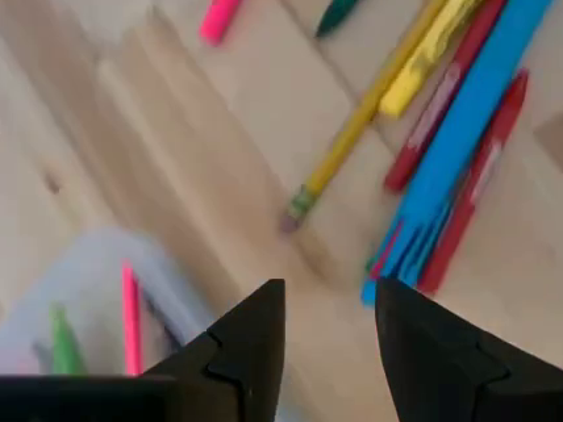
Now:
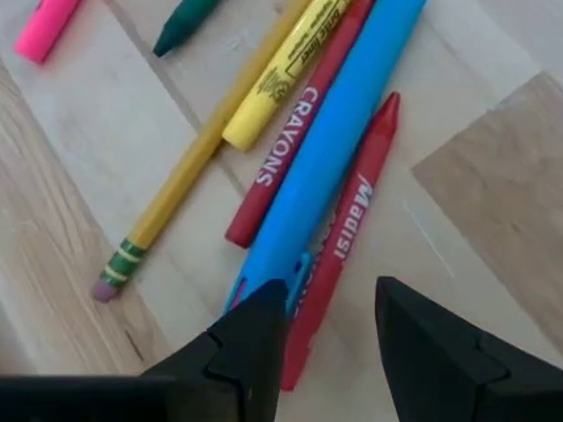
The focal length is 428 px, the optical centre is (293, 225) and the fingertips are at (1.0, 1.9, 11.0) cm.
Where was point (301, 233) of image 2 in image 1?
[446, 185]
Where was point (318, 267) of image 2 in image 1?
[456, 210]
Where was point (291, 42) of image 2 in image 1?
[436, 29]
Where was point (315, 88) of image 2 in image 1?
[458, 65]
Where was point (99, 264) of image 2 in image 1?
[281, 205]
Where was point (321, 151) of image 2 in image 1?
[464, 122]
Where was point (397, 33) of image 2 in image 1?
[532, 20]
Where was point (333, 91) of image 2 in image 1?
[474, 72]
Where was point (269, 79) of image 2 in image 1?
[418, 60]
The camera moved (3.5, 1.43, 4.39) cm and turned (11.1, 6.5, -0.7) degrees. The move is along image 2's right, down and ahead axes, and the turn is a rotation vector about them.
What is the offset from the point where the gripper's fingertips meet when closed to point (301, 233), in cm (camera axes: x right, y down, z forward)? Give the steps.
Same point in image 1: (446, 185)
Lens distortion: small
Corrected for the turn = (446, 185) rotated by (-11.1, -6.5, 0.7) degrees = (393, 270)
Parallax in x = 393 − 301 = 92 px
Pixels from centre = 393 − 293 = 100 px
Depth = (focal length × move right − pixels from centre × move ahead) ÷ parallax = (428 × 3.5 − 100 × 4.39) ÷ 92 = (1498 − 439) ÷ 92 = 1059 ÷ 92 = 11.5 cm
Right of the camera = (x − centre x) × depth ÷ focal length = (301 − 293) × 11.5 ÷ 428 = 0.2 cm
Down from the camera = (y − centre y) × depth ÷ focal length = (233 − 225) × 11.5 ÷ 428 = 0.2 cm
Offset = (right, down, depth) − fingertips = (0.2, 0.2, 11.5) − (1.0, 1.9, 11.0) = (-0.8, -1.7, 0.5) cm
Would the fingertips close on that exact spot? maybe
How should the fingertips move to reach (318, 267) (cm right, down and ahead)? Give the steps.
Same point in image 1: (456, 210)
Lens distortion: small
Corrected for the turn = (456, 210) rotated by (-11.1, -6.5, 0.7) degrees = (404, 294)
Parallax in x = 404 − 318 = 86 px
Pixels from centre = 404 − 293 = 111 px
Depth = (focal length × move right − pixels from centre × move ahead) ÷ parallax = (428 × 3.5 − 111 × 4.39) ÷ 86 = (1498 − 487.29) ÷ 86 = 1010.71 ÷ 86 = 11.8 cm
Right of the camera = (x − centre x) × depth ÷ focal length = (318 − 293) × 11.8 ÷ 428 = 0.7 cm
Down from the camera = (y − centre y) × depth ÷ focal length = (267 − 225) × 11.8 ÷ 428 = 1.2 cm
Offset = (right, down, depth) − fingertips = (0.7, 1.2, 11.8) − (1.0, 1.9, 11.0) = (-0.3, -0.7, 0.8) cm
Would the fingertips close on that exact spot? maybe
